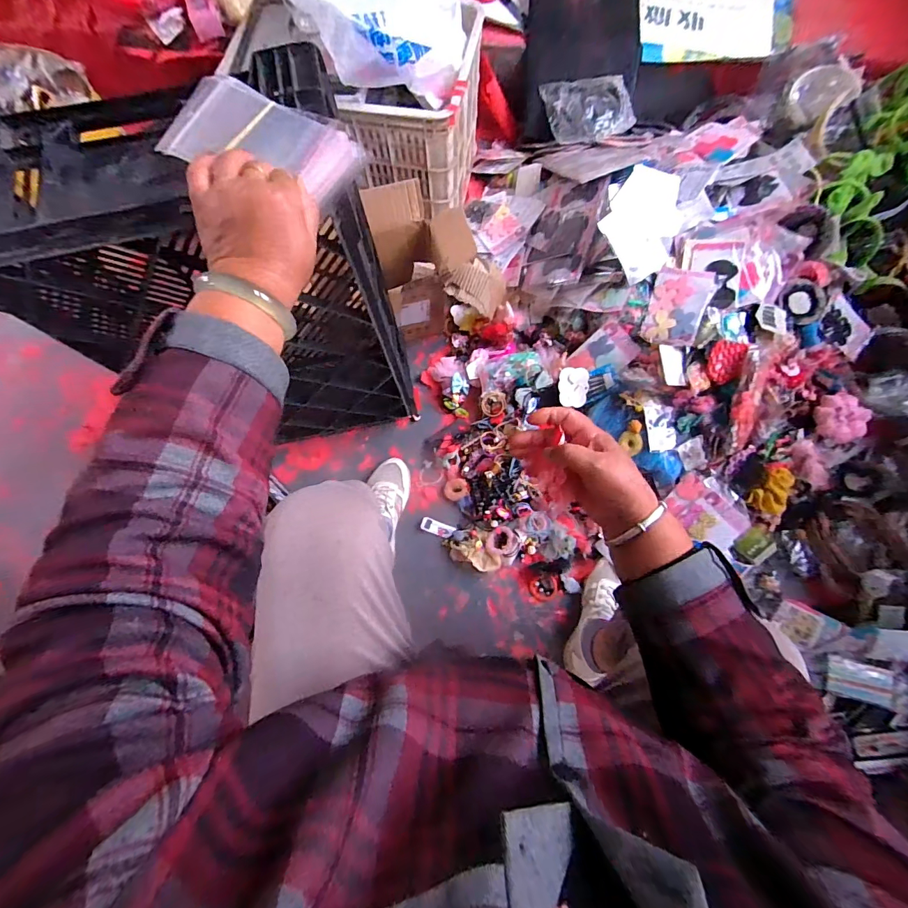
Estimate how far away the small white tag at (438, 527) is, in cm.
86.5
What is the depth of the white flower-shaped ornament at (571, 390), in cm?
90.0
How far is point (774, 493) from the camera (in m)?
0.76
